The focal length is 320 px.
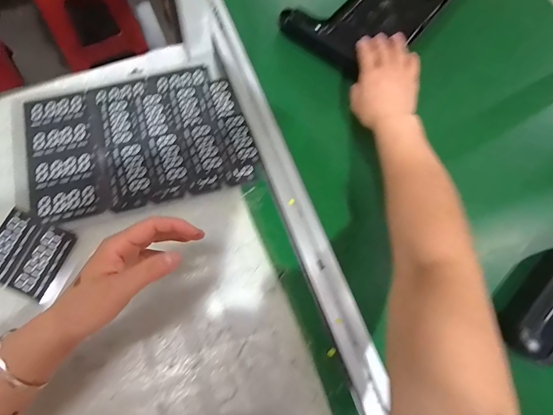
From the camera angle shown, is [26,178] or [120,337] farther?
[26,178]

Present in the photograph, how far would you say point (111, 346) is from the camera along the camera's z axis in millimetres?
363

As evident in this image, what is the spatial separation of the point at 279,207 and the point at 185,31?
30.5 centimetres

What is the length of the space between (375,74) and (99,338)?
1.594ft

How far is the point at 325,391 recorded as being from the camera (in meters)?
0.38

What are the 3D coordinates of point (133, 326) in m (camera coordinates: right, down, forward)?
(-0.176, 0.145, 0.374)

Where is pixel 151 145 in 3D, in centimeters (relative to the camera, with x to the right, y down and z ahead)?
(-18.2, -9.0, 44.7)

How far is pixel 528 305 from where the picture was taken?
0.41 metres

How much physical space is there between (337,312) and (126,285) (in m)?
0.27

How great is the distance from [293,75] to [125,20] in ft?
4.00

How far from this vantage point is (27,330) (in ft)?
0.80

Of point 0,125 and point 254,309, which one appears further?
point 0,125

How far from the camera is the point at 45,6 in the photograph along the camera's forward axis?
111.9 centimetres

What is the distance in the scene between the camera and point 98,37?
1275 millimetres

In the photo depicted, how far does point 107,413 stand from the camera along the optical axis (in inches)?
13.19

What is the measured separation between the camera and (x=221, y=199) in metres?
0.44

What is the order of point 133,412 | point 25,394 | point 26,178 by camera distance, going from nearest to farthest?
point 25,394
point 133,412
point 26,178

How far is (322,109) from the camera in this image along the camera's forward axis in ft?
1.89

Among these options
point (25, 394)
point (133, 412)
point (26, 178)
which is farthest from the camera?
point (26, 178)

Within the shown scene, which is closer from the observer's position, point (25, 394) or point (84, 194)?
point (25, 394)

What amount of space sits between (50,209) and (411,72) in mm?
525

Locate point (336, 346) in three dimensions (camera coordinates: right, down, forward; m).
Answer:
(0.071, 0.170, 0.400)

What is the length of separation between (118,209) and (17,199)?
134 millimetres
